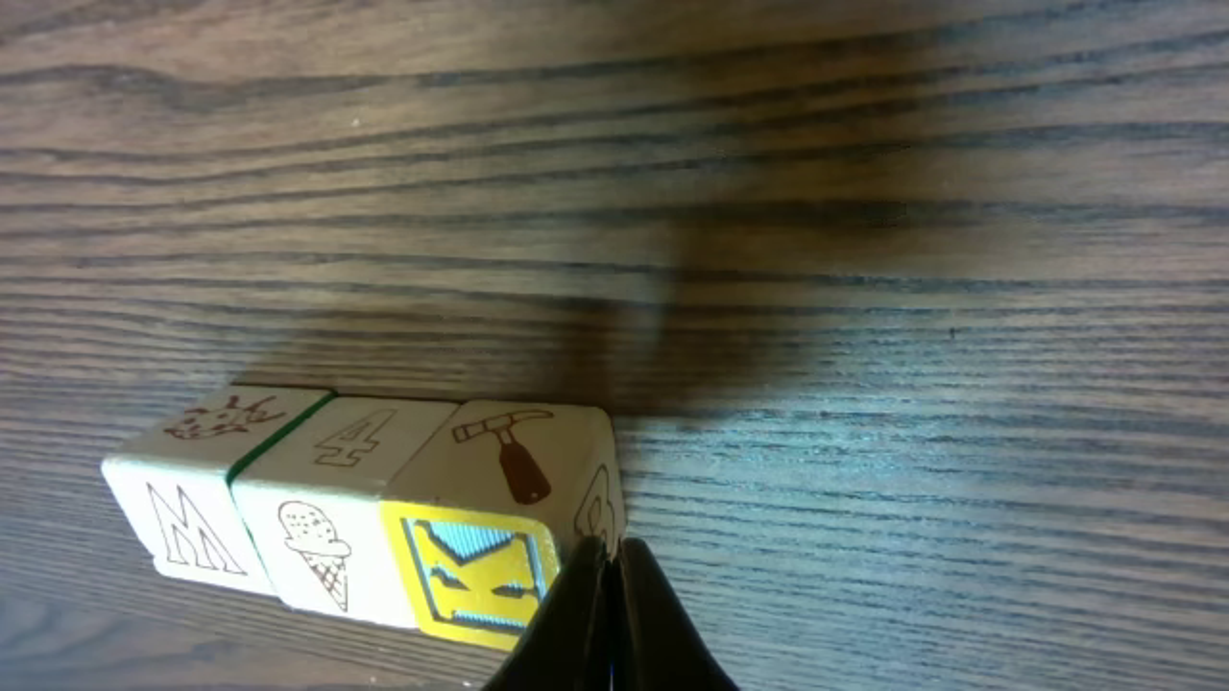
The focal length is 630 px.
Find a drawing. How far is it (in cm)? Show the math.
Location: (313, 540)
Endpoints: (283, 503), (347, 577)
Size in pixels = √((347 - 283)² + (577 - 503)²) = 98 px
Real size ≈ 1.6 cm
Depth = focal length × real size / size in pixels = 630 × 1.6 / 98 = 10.3 cm
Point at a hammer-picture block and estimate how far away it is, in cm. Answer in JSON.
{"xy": [506, 490], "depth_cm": 9.4}
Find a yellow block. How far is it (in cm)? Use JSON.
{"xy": [475, 557], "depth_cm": 9.4}
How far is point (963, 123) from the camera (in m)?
0.078
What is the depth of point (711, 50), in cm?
8.3
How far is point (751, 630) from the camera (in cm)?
12.7
